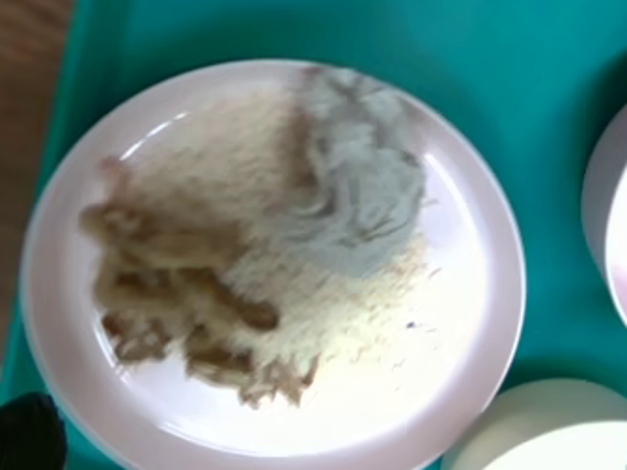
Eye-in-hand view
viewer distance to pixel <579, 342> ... 25.8 centimetres
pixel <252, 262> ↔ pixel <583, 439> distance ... 17.2 centimetres
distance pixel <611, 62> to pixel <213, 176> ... 15.3 centimetres
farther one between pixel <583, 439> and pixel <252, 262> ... pixel <583, 439>
